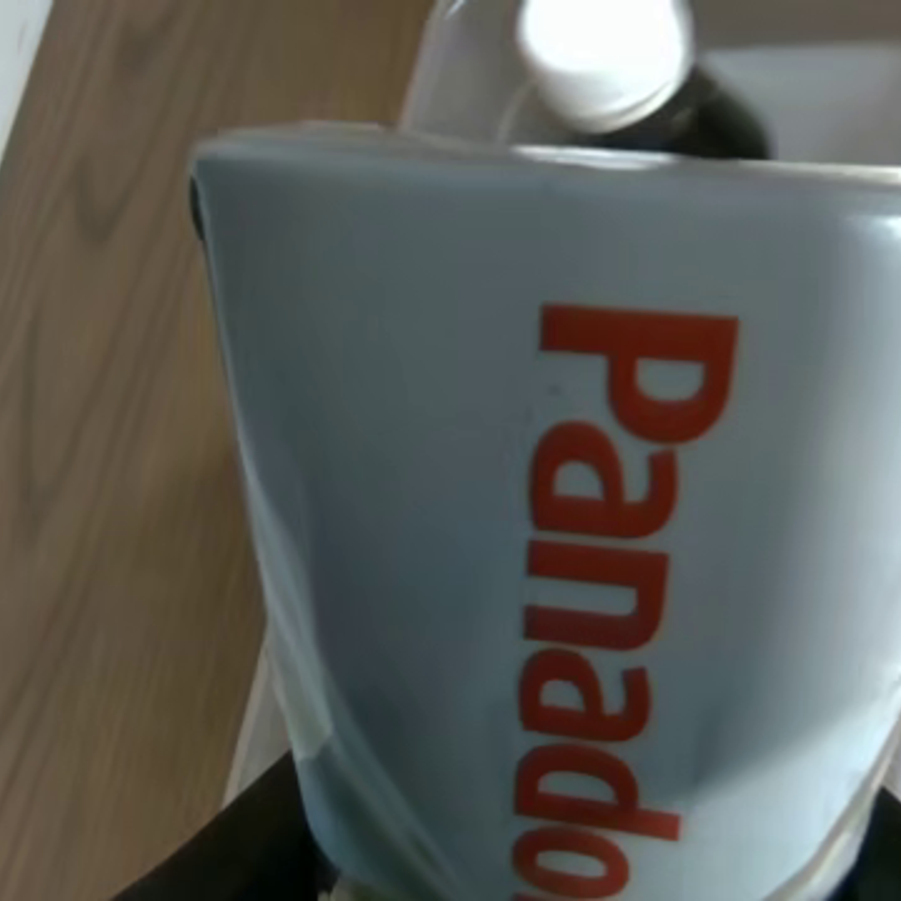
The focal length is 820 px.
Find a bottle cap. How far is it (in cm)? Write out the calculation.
Location: (606, 48)
Endpoints: (529, 66), (689, 66)
Apparent size = 689 - 529 = 160 px
True size ≈ 3.3 cm
Depth = focal length · true size / apparent size = 820 · 3.3 / 160 = 16.9 cm
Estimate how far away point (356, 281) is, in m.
0.051
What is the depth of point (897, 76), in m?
0.249
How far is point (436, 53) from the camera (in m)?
0.323
